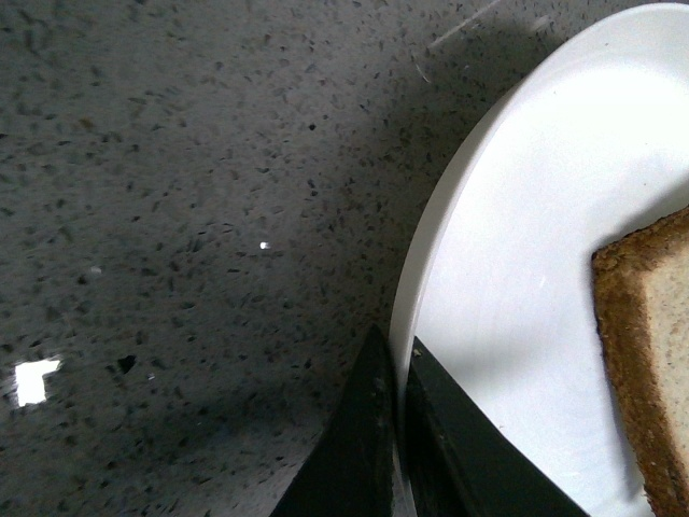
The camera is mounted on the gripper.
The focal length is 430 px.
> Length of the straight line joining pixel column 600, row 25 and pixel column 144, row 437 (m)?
0.14
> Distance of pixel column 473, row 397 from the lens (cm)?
12
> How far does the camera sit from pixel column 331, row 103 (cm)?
12
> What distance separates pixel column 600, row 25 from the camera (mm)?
99
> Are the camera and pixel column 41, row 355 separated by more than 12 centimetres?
No
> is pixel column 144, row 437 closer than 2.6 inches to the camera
No
